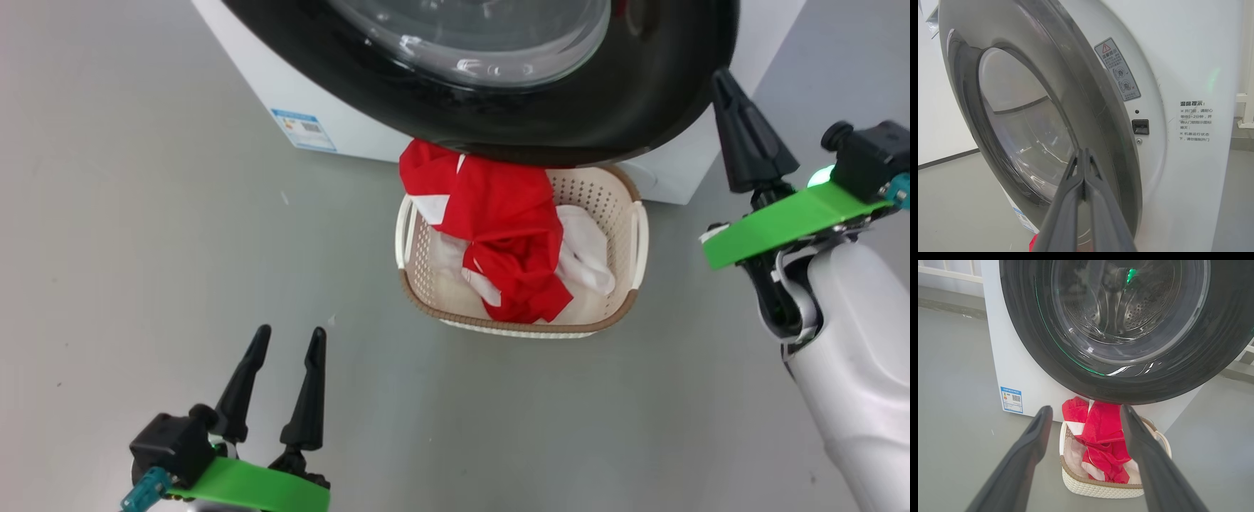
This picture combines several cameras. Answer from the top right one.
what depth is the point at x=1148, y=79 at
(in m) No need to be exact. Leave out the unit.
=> 0.22
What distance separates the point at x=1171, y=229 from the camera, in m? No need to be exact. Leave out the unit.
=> 0.27
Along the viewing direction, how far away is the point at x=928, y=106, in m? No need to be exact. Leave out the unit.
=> 1.54
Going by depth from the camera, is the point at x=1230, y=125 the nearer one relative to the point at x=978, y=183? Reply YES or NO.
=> YES
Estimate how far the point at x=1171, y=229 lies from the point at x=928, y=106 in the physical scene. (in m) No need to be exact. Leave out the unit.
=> 2.10
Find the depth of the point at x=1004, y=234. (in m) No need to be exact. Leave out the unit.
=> 0.69
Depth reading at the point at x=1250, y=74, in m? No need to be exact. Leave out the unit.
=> 0.89
